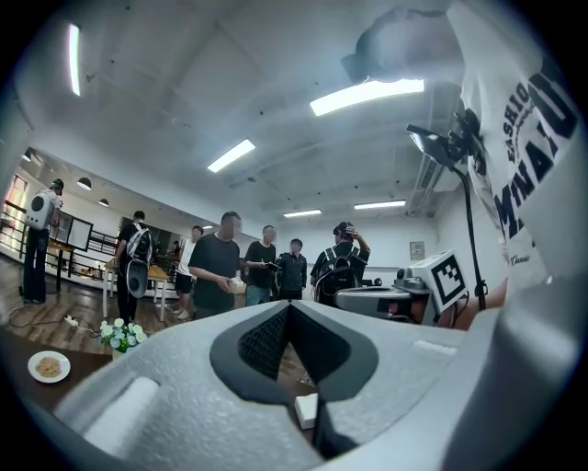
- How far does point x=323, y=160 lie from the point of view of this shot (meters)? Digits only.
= 2.71
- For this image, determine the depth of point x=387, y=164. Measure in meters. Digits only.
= 2.41
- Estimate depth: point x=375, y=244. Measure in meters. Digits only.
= 3.87
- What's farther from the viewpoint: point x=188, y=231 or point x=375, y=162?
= point x=188, y=231
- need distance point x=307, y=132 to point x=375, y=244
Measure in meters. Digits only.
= 3.56
